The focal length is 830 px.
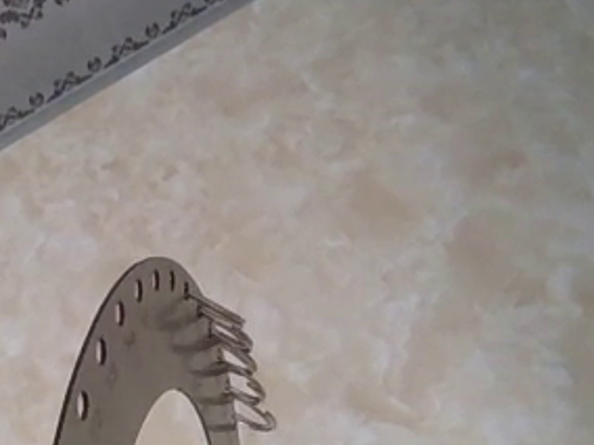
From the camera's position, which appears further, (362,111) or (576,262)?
(362,111)

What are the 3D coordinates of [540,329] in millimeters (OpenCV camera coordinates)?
(139, 63, 505)

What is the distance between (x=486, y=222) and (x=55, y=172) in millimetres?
312

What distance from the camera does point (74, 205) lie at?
599 millimetres

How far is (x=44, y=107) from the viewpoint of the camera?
71.5cm

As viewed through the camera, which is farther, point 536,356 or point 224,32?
point 224,32

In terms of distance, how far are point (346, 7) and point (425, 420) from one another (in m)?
0.34

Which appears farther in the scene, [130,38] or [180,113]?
[130,38]

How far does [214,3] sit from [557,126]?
12.93 inches

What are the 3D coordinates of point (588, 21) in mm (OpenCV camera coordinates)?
(196, -135, 625)

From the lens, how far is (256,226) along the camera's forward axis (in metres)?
0.57

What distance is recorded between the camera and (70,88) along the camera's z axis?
0.73 meters

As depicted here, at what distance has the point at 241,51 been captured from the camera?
65.8 centimetres

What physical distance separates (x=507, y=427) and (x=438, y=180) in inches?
6.77

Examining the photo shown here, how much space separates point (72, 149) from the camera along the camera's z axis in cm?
63.0

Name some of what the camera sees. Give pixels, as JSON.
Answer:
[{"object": "keyring", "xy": [107, 389]}]

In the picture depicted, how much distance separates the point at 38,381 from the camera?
20.64 inches

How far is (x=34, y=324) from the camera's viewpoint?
54.8 centimetres
